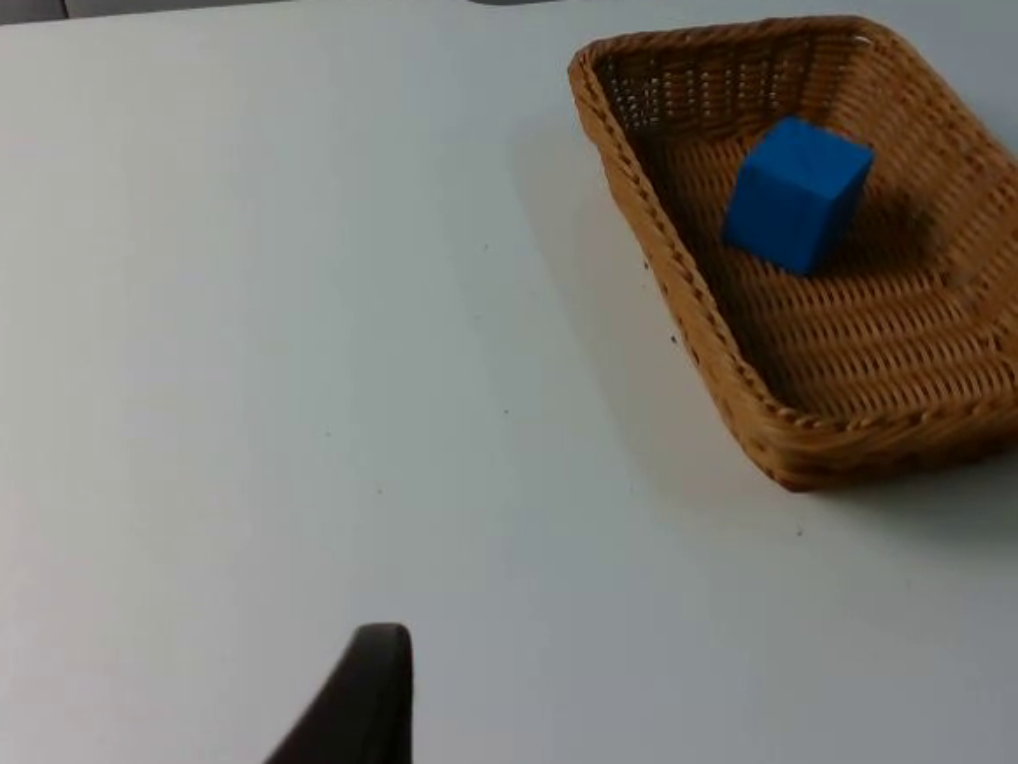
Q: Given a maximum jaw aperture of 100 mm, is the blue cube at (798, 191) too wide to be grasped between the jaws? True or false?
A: False.
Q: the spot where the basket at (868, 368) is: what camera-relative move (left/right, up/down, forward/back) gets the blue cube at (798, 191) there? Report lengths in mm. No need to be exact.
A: right: 31, down: 88, back: 9
